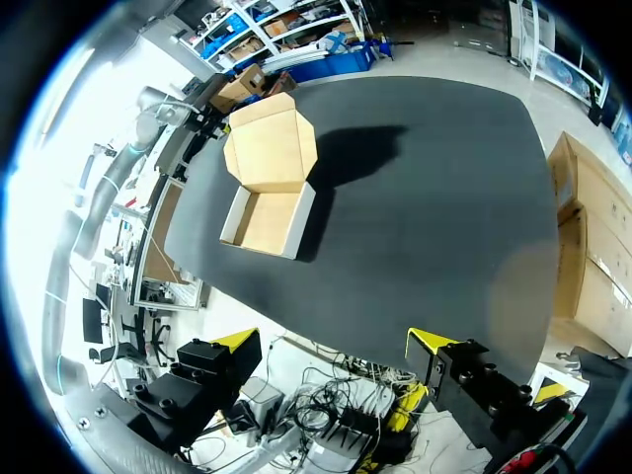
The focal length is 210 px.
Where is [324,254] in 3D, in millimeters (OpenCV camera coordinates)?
(-11, 2, 370)

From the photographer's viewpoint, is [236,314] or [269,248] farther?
[236,314]

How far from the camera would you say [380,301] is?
312 mm

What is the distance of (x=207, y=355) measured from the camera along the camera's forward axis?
0.063m

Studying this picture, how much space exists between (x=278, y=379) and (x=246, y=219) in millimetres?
999

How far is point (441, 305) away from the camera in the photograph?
0.274 m

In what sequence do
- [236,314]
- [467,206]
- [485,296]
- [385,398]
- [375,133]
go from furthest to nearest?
[236,314] > [385,398] > [375,133] > [467,206] > [485,296]

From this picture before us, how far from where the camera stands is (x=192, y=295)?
150.7cm

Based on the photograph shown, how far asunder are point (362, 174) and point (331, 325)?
0.931ft

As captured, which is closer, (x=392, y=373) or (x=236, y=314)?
(x=392, y=373)

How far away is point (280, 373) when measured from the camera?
1037 millimetres

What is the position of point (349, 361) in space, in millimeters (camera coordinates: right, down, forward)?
(96, 574, 990)

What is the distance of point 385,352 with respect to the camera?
0.949 ft

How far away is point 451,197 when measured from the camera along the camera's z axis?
304 millimetres

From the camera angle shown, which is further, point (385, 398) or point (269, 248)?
point (385, 398)

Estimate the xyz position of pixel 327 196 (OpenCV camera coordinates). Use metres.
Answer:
(-0.007, -0.112, 0.399)

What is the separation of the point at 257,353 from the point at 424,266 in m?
0.273

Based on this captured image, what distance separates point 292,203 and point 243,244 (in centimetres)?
15.3

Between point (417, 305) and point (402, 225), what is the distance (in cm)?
13.1

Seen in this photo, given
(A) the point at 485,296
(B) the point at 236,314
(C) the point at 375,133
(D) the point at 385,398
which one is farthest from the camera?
(B) the point at 236,314

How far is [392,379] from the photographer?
836 mm

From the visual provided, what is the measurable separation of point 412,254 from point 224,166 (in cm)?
64.5

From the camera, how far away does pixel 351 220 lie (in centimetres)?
36.5
